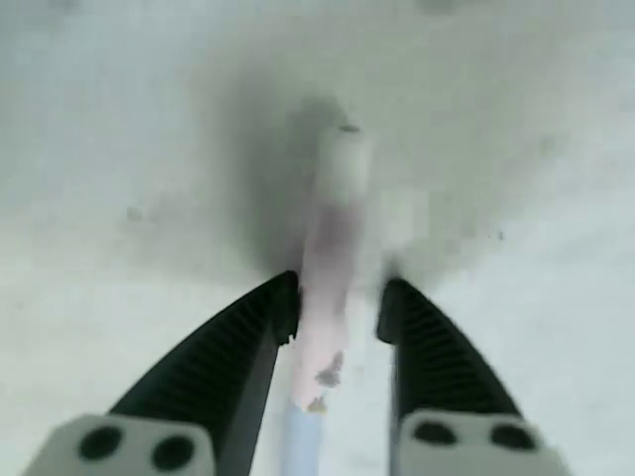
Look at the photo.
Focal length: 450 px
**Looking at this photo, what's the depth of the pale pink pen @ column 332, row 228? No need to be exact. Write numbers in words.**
One hundred thirty-two millimetres.

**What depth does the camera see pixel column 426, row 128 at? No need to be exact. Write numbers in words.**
One hundred twenty-one millimetres.

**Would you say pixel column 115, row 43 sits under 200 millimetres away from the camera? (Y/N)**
Y.

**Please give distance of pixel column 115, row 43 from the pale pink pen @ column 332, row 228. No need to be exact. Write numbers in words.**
Seventy-four millimetres.

